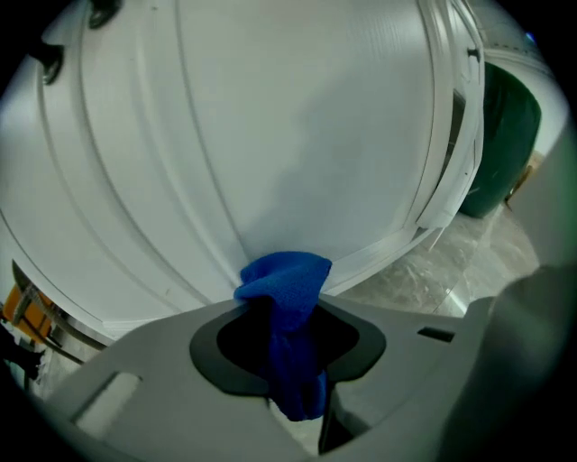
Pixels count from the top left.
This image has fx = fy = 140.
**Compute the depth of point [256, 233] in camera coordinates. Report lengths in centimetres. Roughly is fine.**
8

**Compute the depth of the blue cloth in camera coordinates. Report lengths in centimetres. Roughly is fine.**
7

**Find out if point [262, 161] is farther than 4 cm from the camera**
yes

